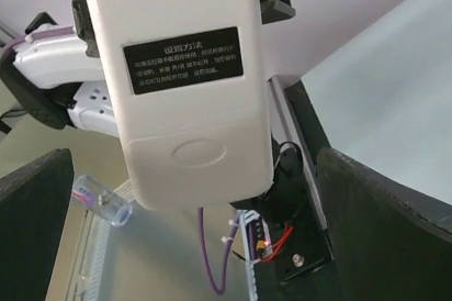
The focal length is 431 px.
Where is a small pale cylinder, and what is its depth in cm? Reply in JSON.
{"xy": [102, 199], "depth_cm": 86.9}
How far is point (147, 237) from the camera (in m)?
0.801
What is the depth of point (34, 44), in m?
0.466
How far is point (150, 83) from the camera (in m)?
0.131
